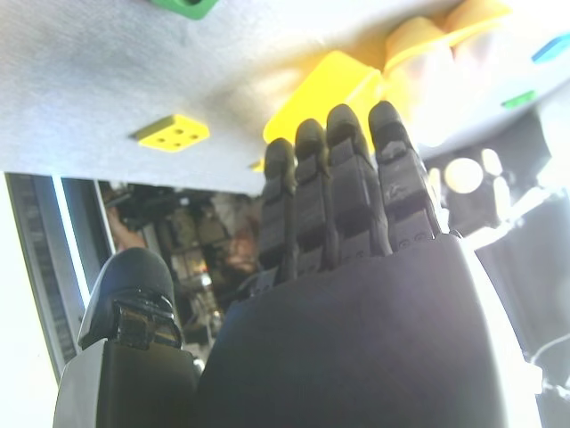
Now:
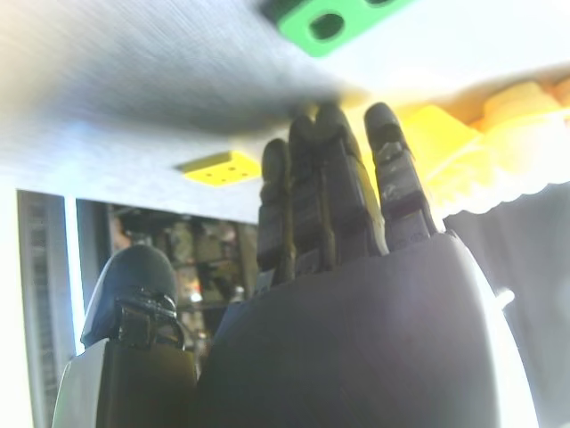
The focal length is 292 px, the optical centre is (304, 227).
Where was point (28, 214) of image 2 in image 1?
[23, 204]
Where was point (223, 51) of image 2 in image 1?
[125, 25]
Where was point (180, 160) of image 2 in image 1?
[132, 129]
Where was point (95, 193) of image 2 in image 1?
[72, 171]
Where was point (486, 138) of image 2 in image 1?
[384, 74]
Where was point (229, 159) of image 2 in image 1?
[173, 121]
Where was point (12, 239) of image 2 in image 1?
[11, 227]
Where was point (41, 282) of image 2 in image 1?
[44, 263]
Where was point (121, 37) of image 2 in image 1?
[41, 25]
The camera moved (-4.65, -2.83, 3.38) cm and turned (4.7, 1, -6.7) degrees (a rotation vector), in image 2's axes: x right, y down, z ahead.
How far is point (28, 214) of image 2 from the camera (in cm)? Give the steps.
In image 1: (23, 204)
Lens distortion: too large to triangulate
Depth by eye: about 34.3 cm
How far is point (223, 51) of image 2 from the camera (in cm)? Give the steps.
In image 1: (125, 25)
Lens distortion: small
Without the rotation = (125, 25) rotated by (-4.7, -1, 6.7) degrees = (150, 38)
Disparity in x = 150 - 223 = -73 px
Pixels from centre = 150 - 304 = -154 px
Depth = (focal length * move right - pixels from centre * move ahead) / disparity = (292 * (-4.65) - (-154) * 3.38) / (-73) = (-1357.8 - (-520.52)) / (-73) = -837.28 / (-73) = 11.5 cm
